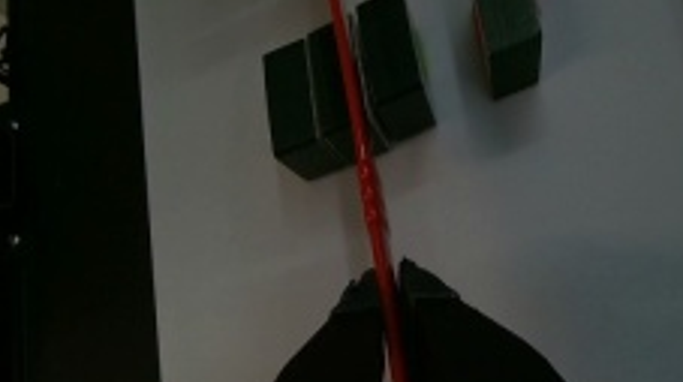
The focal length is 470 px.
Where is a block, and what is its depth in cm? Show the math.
Position in the image: (506, 7)
Edge pixels: (477, 18), (533, 7)
Apparent span = √((533 − 477)² + (18 − 7)²) = 57 px
Real span ≈ 2.1 cm
Depth = focal length × real span / apparent span = 470 × 2.1 / 57 = 17.3 cm
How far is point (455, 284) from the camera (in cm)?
20.7
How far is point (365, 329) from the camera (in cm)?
10.0
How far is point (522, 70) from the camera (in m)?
0.19
